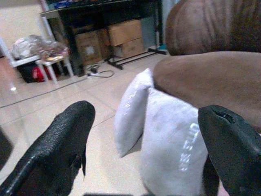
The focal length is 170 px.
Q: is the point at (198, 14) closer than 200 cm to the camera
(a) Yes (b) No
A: a
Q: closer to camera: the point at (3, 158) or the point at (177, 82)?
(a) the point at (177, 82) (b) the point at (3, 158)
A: a
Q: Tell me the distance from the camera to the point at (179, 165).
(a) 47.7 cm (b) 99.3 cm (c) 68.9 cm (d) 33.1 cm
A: a
